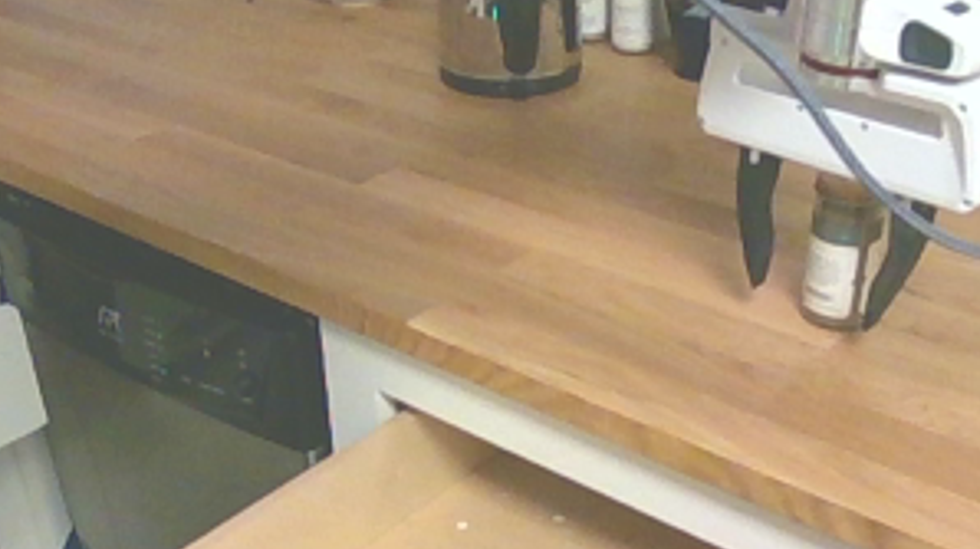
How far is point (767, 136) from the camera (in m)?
0.806
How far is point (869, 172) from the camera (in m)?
0.765
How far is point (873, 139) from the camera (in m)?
0.755
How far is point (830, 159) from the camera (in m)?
0.781
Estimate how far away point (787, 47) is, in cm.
77.4
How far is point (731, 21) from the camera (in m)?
0.802
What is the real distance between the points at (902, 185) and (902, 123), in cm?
3.7
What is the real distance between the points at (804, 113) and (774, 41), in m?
0.047
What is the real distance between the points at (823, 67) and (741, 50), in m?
0.068
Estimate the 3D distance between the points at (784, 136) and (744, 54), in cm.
5.7
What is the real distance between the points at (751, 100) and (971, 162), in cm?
15.0
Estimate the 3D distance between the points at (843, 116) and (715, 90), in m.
0.093
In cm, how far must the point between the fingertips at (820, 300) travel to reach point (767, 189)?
8.2
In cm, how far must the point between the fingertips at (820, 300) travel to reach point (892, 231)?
8.3
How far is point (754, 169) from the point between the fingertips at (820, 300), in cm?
9.7
